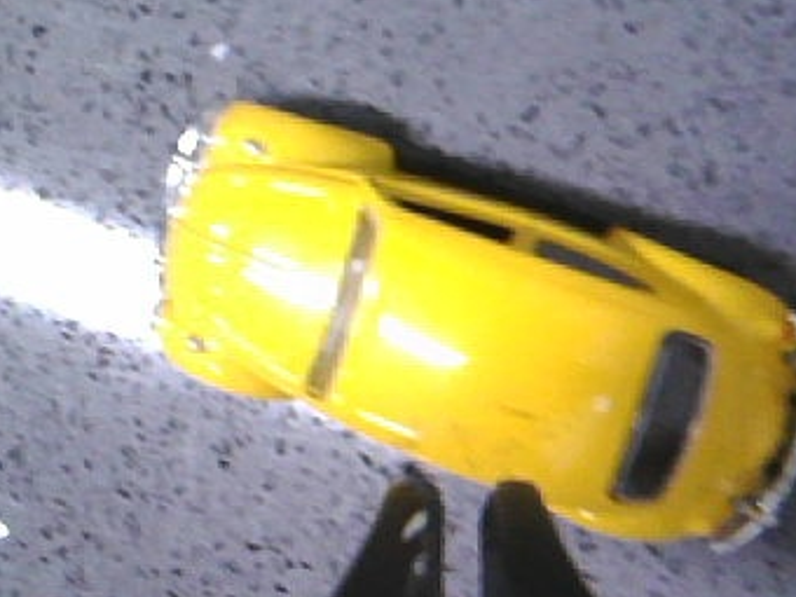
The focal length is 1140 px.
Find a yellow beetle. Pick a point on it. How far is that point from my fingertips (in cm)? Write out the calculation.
Where the fingertips would meet: at (455, 568), depth ~ 11.7 cm
Yellow beetle: at (499, 340), depth ~ 16.5 cm
Forward = object depth - fingertip depth = 16.5 - 11.7 = 4.8 cm
Right of the fingertips ~ 0.7 cm
Down from the fingertips ~ -2.0 cm
Straight-line distance = sqrt(forward**2 + right**2 + down**2) = sqrt(4.8**2 + 0.7**2 + (-2.0)**2) = 5.2 cm
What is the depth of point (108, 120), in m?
0.21
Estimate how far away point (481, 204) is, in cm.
17.9
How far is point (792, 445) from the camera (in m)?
0.18
